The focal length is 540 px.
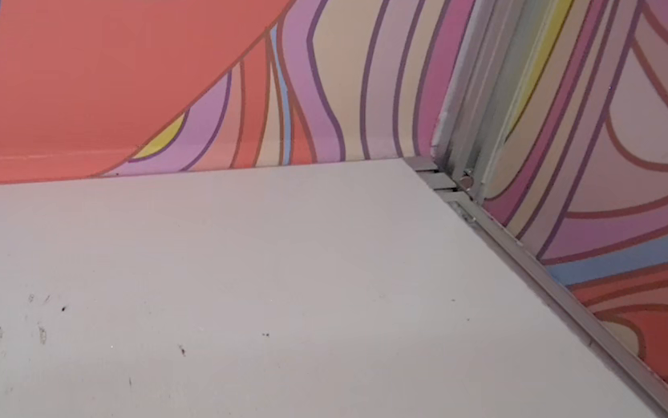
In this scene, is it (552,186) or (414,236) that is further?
(552,186)

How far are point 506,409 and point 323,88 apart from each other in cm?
27.7

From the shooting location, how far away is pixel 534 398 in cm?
28.2

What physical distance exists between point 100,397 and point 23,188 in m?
0.205

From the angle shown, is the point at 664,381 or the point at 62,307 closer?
the point at 62,307

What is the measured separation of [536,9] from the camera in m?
0.469

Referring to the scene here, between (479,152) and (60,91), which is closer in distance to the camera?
(60,91)

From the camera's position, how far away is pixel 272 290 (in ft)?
1.033

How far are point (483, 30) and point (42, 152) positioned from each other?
0.351 meters

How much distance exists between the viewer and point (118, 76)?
0.399 m

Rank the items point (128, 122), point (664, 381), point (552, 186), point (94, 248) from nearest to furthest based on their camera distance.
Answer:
point (94, 248), point (664, 381), point (128, 122), point (552, 186)

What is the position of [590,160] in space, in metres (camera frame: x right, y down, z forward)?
(0.156, -0.024, 0.433)

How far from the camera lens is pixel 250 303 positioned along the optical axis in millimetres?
300

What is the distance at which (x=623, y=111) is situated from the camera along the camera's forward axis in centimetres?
41.2

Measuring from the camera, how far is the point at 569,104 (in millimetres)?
450

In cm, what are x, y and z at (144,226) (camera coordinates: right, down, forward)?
(-12.5, 0.9, 34.3)

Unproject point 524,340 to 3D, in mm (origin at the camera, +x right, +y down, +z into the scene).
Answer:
(91, 66, 315)

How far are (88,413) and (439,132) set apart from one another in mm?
389

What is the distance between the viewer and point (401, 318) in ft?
1.029

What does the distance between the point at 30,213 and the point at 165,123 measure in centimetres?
13.5

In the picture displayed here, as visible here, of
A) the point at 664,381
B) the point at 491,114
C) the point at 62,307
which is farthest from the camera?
the point at 491,114

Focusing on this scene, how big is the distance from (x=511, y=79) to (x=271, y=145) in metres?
0.182

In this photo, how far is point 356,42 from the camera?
1.515ft
